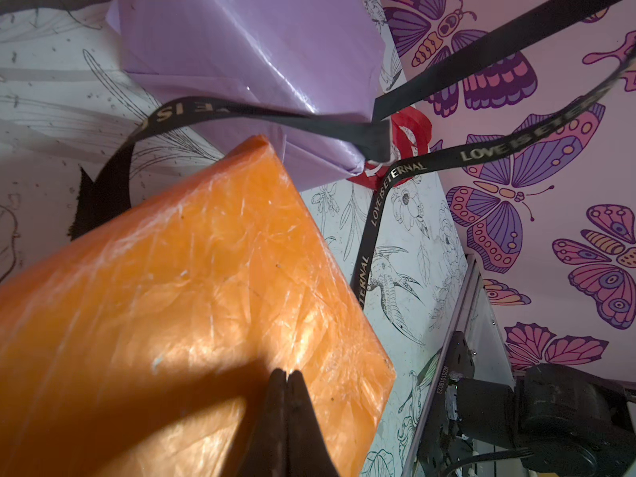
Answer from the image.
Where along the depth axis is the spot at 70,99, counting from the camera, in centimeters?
About 11.8 centimeters
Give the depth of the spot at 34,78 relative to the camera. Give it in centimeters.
About 10.9 centimeters
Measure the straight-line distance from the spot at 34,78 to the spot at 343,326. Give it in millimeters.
About 179 millimeters
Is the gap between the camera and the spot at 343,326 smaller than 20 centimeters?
Yep
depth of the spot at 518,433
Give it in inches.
About 12.1 inches
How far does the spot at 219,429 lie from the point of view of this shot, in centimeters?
About 7.8 centimeters
